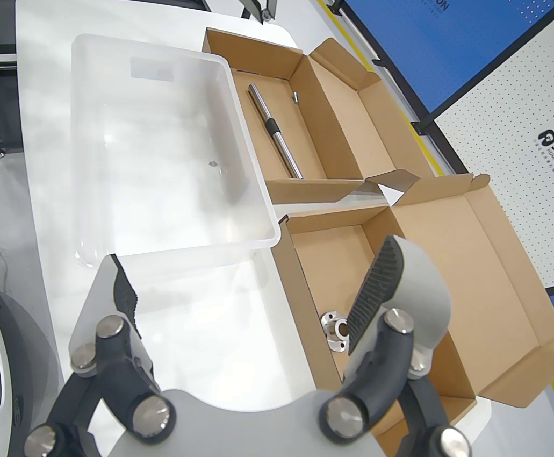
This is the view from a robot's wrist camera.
(1) Check the photo: how much farther is the point at <316, 280> than the point at <269, 207> in cm? No need to be exact.
Solution: 11
(2) How far off is the point at <148, 144> from whoever took this picture in cm? No need to be exact.
Solution: 36
(3) depth of the point at <229, 84>
Report lengths in cm. No need to be exact.
Solution: 35
